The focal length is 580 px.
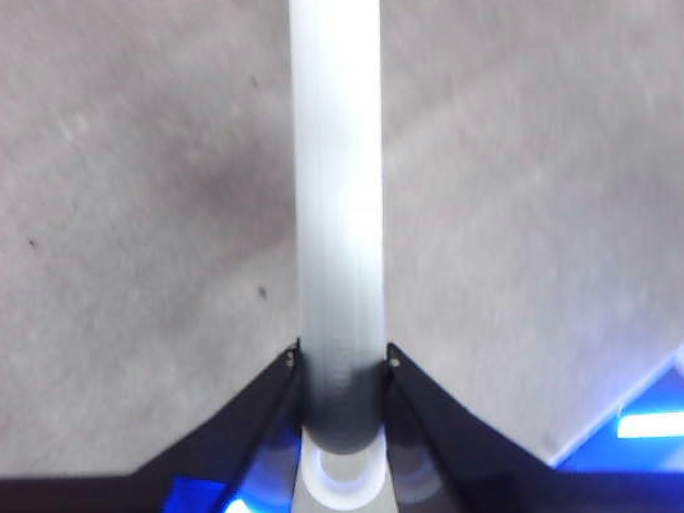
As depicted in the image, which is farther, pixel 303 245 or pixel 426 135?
pixel 426 135

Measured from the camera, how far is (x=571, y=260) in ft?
0.98

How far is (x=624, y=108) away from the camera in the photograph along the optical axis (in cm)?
31.5

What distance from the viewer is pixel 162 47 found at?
32.6cm

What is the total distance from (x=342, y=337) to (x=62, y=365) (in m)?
0.23

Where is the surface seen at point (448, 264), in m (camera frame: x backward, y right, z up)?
(-0.298, 0.055, -0.004)

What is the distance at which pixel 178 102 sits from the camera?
0.32 metres

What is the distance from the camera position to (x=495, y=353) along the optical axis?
288 millimetres

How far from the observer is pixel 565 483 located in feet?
0.19

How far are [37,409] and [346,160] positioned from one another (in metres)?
0.25

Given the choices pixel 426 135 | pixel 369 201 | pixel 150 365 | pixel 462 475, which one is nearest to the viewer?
pixel 462 475

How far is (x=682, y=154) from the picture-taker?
12.18 inches

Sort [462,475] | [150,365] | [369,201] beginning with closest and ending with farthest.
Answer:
[462,475] → [369,201] → [150,365]

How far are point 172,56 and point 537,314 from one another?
0.795ft

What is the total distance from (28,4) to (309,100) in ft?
1.01

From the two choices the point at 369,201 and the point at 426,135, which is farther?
the point at 426,135

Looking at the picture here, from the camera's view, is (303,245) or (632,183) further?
(632,183)

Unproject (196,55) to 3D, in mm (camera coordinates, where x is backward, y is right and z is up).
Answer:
(-324, -82, 114)

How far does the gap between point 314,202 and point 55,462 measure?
239 mm

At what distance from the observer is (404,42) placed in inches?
12.83

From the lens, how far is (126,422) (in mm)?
282

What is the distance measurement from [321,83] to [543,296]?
0.721 feet

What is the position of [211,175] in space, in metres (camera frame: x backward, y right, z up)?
(-0.309, -0.070, 0.043)
